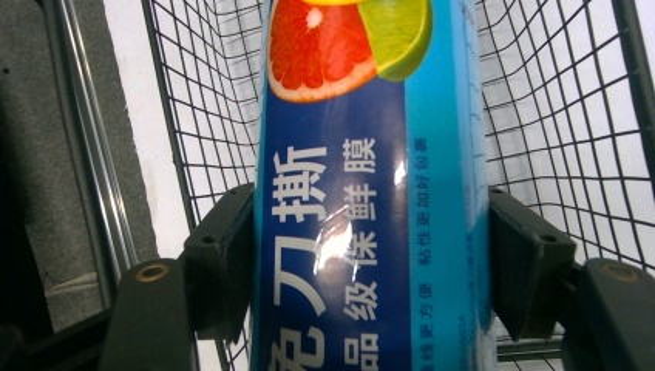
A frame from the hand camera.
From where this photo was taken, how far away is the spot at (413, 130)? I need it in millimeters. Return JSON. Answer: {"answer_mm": 64}
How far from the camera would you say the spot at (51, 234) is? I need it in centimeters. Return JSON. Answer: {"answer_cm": 103.7}
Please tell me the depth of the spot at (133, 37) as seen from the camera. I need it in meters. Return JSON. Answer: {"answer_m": 0.215}
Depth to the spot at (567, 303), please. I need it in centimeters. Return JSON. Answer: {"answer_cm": 6.6}
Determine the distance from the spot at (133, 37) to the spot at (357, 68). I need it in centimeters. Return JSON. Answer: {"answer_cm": 21.1}
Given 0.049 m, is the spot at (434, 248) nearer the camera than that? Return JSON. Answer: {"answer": false}
